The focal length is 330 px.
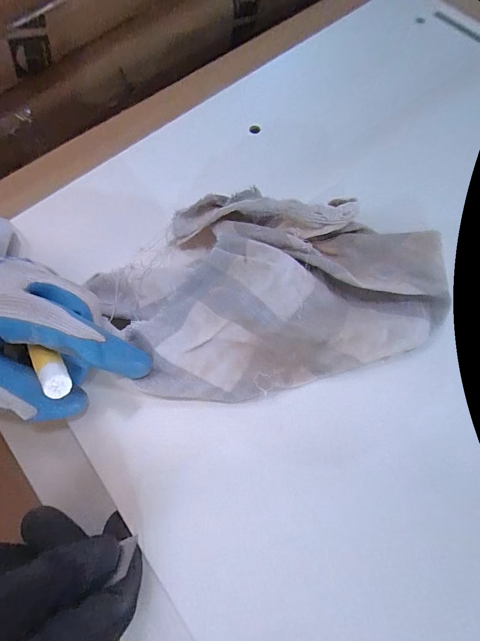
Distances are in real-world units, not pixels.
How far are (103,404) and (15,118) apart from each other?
1.279ft

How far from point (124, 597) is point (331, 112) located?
0.386 m

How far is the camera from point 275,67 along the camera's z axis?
320 mm

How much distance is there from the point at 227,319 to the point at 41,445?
0.146 m

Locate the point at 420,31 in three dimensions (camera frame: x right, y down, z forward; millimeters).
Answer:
(178, -285, 325)

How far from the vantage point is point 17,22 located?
0.335 m

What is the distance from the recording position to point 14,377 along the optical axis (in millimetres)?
181

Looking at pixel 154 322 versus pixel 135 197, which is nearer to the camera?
pixel 154 322

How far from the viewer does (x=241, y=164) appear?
0.295 meters

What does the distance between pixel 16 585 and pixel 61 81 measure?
1.631ft

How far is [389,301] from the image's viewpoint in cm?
21.4

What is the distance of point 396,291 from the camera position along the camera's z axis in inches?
7.97

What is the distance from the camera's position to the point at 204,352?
0.199 meters

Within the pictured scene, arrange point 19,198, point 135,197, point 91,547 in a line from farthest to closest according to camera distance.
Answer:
point 19,198 > point 135,197 > point 91,547

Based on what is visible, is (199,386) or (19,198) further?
(19,198)

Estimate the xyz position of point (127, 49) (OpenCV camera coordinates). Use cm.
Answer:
(-14.5, -34.8, 42.3)

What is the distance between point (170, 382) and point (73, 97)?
1.374 feet

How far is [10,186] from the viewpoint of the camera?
1.009 feet

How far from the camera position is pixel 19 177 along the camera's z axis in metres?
0.311

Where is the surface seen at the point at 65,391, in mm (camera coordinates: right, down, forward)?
(-84, 34, 159)

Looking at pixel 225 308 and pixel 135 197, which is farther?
pixel 135 197

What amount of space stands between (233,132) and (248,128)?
0.015 meters

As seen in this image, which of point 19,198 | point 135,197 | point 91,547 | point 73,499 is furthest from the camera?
point 19,198
